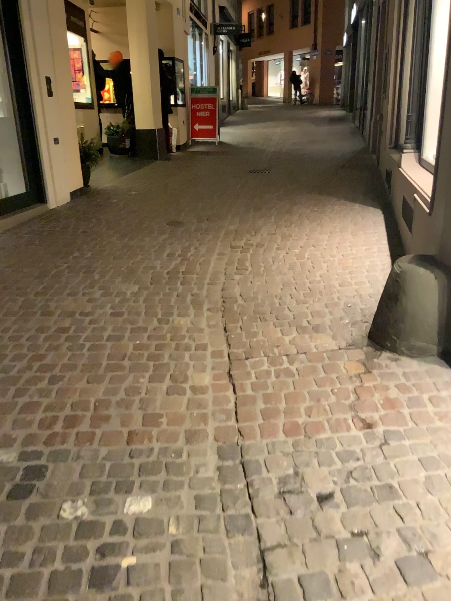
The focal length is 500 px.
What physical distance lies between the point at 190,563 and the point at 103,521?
333 millimetres

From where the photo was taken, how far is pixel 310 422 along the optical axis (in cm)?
211

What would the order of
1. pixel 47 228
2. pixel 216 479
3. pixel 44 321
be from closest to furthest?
pixel 216 479
pixel 44 321
pixel 47 228

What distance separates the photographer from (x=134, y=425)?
6.98 ft

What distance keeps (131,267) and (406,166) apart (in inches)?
90.9

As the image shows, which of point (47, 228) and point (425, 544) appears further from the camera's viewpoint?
point (47, 228)

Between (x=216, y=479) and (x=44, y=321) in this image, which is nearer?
(x=216, y=479)

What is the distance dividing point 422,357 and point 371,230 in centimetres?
214

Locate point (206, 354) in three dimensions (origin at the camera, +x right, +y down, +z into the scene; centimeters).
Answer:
(-10, 33, 269)

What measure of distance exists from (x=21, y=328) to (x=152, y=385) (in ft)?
3.30

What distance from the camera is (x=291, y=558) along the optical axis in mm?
1518

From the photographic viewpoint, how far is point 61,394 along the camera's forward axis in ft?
7.62

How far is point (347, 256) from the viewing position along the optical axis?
3.87m

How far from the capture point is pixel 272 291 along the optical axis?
134 inches

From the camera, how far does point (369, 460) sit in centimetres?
188

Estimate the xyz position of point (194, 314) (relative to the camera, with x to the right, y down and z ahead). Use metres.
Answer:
(-0.19, 0.13, 3.13)

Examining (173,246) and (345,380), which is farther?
(173,246)

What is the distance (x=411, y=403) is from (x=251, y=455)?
0.77m

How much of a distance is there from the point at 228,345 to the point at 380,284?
3.95 ft

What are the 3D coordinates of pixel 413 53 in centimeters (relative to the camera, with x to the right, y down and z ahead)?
(176, -223, 462)

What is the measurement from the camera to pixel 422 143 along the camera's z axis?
4297mm

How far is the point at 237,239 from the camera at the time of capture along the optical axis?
450 cm

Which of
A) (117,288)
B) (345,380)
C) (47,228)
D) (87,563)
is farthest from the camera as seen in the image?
(47,228)
